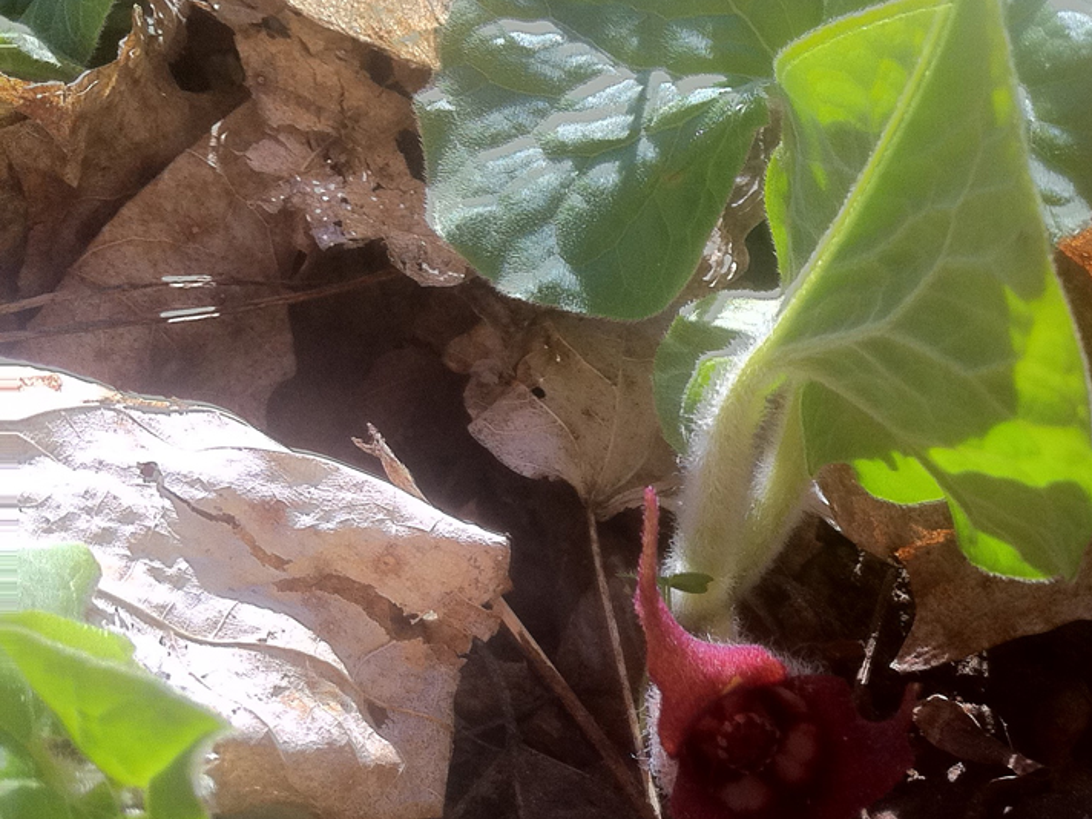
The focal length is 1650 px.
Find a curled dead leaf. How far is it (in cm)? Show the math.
Location: (267, 592)
Opposite edges: (5, 367), (447, 753)
Apparent span = sqrt((447 - 5)^2 + (753 - 367)^2) = 587 px
Physical span: about 5.1 cm
Distance = focal length * physical span / apparent span = 1650 * 5.1 / 587 = 14.3 cm
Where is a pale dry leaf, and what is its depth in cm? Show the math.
Location: (244, 223)
Opposite edges: (109, 382), (367, 72)
Apparent span = sqrt((367 - 109)^2 + (382 - 72)^2) = 403 px
Physical span: about 4.3 cm
Distance = focal length * physical span / apparent span = 1650 * 4.3 / 403 = 17.6 cm
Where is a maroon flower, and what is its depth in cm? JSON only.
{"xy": [746, 756], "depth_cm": 13.6}
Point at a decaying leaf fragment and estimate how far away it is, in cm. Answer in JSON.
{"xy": [328, 132], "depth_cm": 18.0}
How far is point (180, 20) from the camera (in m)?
0.179
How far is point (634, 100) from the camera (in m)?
0.157
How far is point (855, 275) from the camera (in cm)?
12.0
